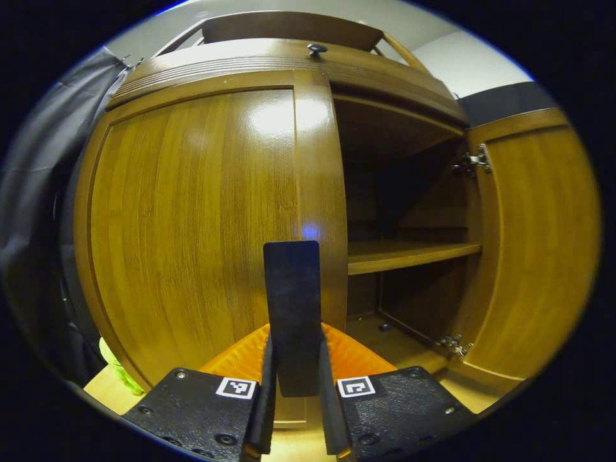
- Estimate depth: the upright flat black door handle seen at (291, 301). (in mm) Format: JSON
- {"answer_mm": 104}
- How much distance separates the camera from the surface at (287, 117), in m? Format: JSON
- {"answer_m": 0.151}
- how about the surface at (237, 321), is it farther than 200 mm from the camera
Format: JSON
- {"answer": false}
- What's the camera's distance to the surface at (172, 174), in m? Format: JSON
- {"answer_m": 0.131}
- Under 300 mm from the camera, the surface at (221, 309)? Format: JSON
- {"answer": true}
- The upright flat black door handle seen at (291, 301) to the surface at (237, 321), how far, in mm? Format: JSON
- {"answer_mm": 73}
